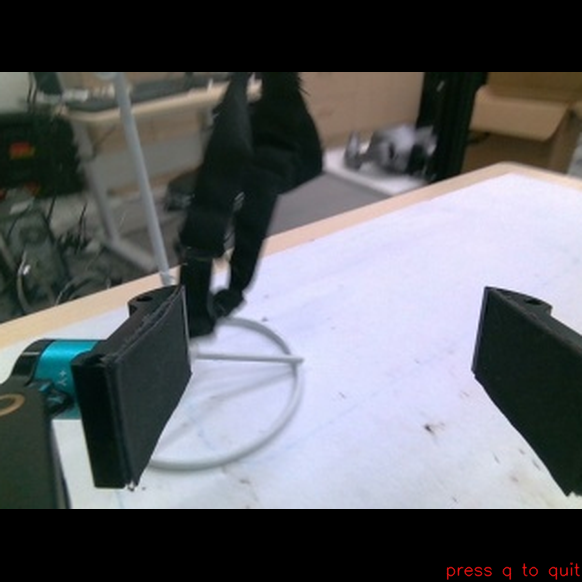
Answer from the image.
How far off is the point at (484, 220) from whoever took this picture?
~48.3 centimetres

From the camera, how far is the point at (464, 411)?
~25.2 centimetres

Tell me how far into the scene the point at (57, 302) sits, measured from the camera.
~147.0 centimetres

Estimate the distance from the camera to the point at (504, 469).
~21.9 centimetres

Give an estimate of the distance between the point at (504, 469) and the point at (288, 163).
~20.4 centimetres

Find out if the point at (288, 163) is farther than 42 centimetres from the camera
No

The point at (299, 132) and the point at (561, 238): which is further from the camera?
The point at (561, 238)

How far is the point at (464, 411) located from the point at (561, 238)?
~30.0 centimetres

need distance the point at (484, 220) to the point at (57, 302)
~149.1 centimetres

